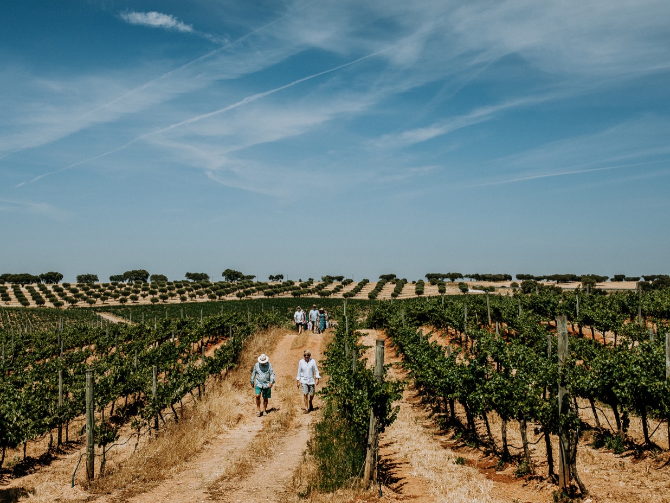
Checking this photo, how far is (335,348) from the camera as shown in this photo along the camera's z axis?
61.0 feet

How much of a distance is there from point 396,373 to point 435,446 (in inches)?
389

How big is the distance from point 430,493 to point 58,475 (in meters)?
7.68

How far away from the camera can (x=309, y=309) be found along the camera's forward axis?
54.6m

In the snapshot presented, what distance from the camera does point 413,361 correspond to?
16822mm

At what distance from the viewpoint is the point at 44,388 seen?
1473 centimetres

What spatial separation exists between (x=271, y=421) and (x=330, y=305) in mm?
41252

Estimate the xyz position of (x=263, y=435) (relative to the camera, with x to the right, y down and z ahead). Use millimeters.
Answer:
(-1759, 4540, 11810)

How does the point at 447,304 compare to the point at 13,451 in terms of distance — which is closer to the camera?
the point at 13,451

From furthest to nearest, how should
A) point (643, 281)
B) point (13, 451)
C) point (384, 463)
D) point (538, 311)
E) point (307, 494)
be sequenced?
point (643, 281)
point (538, 311)
point (13, 451)
point (384, 463)
point (307, 494)

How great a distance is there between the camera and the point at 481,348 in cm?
1114

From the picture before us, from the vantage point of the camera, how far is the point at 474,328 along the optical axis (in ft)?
68.3

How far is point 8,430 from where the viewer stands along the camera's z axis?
11002 mm

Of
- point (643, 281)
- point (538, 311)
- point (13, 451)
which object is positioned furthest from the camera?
point (643, 281)

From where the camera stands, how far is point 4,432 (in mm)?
10916

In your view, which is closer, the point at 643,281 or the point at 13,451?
the point at 13,451

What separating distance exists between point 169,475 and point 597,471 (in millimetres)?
7953

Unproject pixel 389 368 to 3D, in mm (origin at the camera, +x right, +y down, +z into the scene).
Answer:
(2466, 5324, 21734)

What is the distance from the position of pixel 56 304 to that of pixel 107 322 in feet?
108

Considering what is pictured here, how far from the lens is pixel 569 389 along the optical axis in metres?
7.54

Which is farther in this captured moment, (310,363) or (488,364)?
(310,363)

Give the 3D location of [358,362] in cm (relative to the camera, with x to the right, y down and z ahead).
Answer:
(75, 358, 1539)

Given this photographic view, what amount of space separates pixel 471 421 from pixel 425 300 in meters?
26.8
